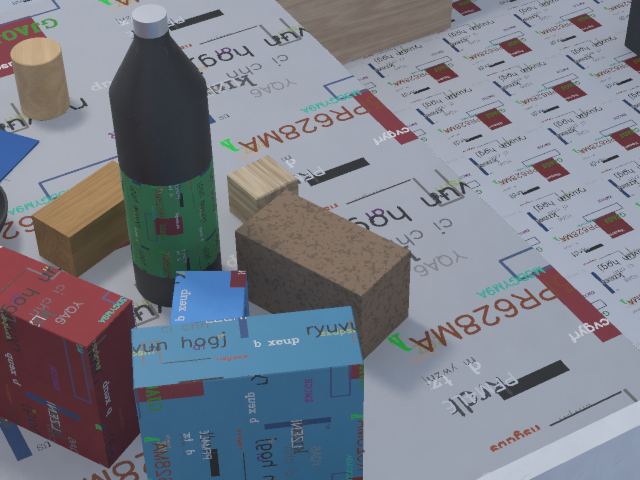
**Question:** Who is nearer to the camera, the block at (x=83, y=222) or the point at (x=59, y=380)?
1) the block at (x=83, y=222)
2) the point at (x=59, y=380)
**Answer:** 2) the point at (x=59, y=380)

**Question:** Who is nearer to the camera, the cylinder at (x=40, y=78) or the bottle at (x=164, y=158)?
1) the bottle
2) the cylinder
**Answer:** 1) the bottle

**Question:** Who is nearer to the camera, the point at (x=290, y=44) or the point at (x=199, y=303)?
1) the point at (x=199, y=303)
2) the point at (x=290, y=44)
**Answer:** 1) the point at (x=199, y=303)

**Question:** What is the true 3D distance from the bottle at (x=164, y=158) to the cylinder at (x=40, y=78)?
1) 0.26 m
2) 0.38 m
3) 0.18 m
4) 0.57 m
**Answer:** 2) 0.38 m

